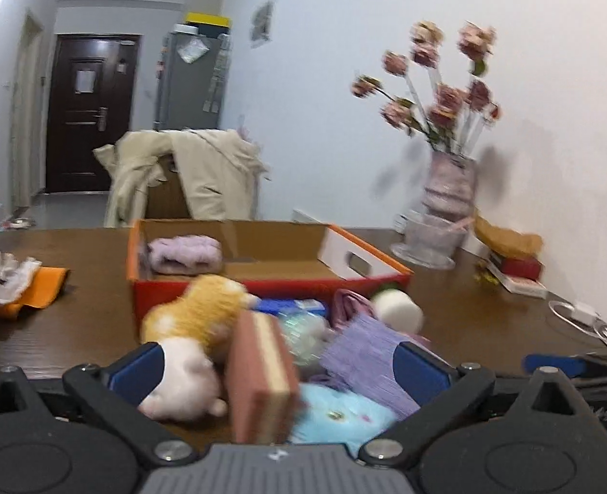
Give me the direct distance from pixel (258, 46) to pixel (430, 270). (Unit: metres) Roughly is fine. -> roughly 2.2 m
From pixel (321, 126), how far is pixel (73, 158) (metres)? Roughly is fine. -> roughly 3.8 m
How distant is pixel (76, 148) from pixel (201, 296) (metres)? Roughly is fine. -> roughly 4.7 m
